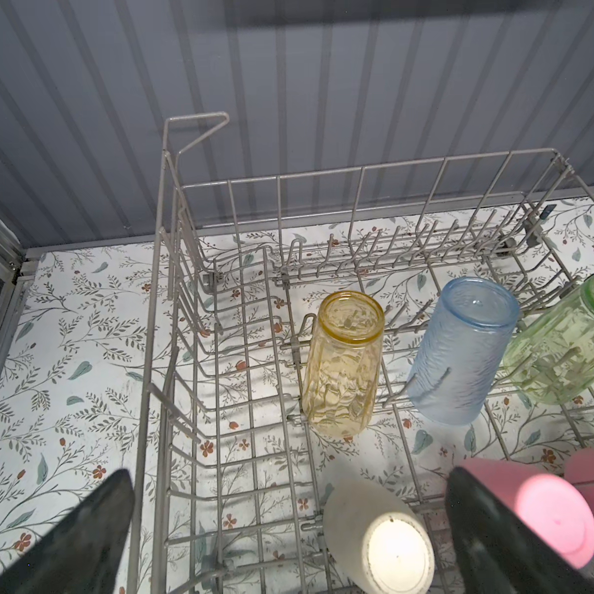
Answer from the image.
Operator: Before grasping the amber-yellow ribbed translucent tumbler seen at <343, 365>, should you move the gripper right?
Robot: Yes
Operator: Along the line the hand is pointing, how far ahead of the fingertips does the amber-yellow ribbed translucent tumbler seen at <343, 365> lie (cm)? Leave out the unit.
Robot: 18.0
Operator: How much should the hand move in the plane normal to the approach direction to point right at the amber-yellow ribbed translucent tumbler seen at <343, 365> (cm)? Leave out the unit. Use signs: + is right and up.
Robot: 5.0, -10.0
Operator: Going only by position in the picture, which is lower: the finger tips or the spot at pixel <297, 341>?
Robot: The finger tips
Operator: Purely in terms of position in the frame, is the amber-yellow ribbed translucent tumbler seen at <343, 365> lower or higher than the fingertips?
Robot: Higher
